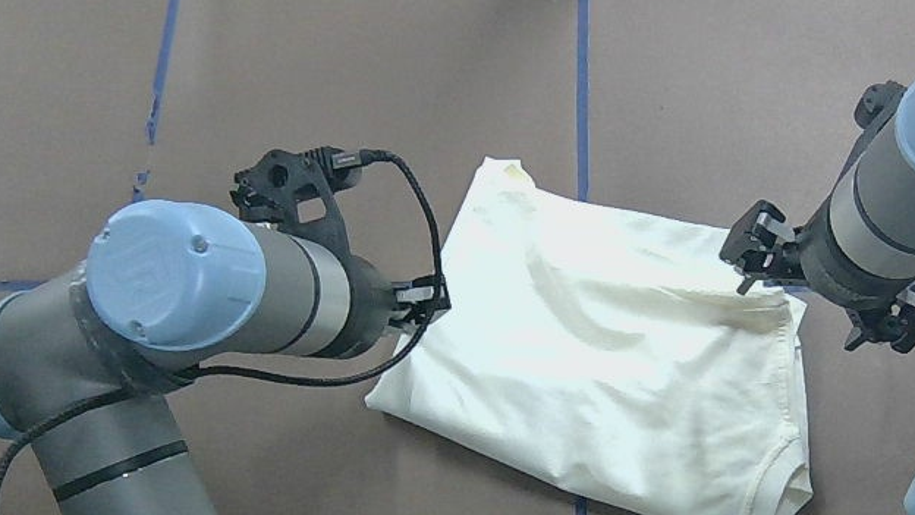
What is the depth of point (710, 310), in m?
0.858
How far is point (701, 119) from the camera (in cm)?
96.8
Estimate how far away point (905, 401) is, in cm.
86.1
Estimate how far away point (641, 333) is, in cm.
85.6
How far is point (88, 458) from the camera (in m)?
0.558
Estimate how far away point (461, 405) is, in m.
0.825
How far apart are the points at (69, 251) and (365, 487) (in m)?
0.351
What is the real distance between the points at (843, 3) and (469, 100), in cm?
38.4
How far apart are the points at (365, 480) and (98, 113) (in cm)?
45.1
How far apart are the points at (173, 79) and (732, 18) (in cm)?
53.9
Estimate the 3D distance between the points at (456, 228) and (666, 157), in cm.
20.5
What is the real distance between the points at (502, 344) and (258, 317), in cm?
31.3
